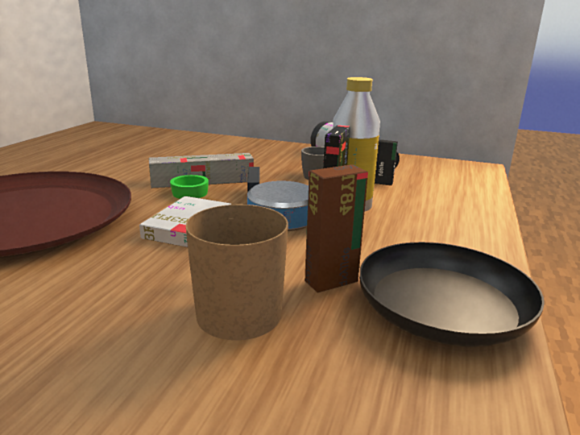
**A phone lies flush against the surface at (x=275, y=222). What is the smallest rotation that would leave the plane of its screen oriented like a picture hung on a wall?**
~2 degrees.

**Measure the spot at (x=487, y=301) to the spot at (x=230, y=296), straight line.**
~22.6 centimetres.

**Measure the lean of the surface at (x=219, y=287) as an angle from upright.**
~3 degrees.

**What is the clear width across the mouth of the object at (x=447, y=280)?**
~14.6 centimetres.

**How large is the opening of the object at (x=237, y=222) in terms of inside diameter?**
~7.6 centimetres.

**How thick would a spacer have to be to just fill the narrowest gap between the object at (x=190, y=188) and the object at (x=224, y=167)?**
~0.6 centimetres.

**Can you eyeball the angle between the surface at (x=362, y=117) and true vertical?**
~26 degrees.

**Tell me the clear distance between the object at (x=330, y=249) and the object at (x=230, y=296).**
~3.6 centimetres.

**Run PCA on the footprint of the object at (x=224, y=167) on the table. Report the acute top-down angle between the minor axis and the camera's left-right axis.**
~74 degrees.

